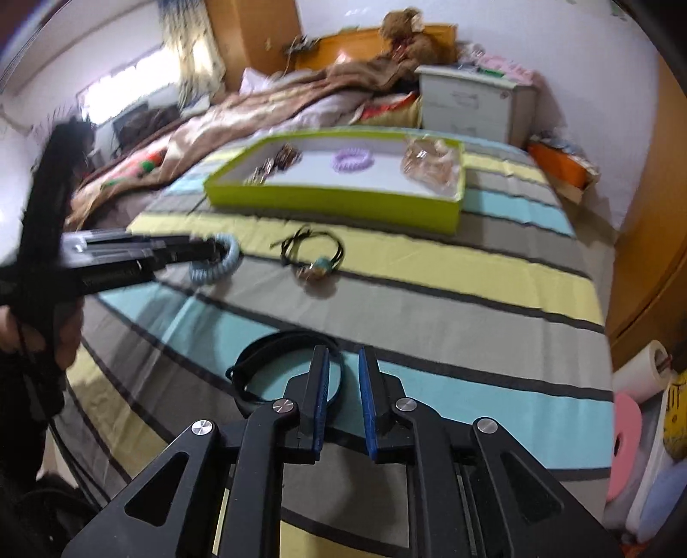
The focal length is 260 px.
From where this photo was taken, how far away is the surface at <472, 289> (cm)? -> 16.2
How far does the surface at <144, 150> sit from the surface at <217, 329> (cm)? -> 183.8
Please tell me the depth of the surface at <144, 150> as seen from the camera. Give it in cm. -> 119.0
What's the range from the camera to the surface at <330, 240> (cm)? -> 21.1
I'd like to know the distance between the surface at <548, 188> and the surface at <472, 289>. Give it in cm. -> 21.9
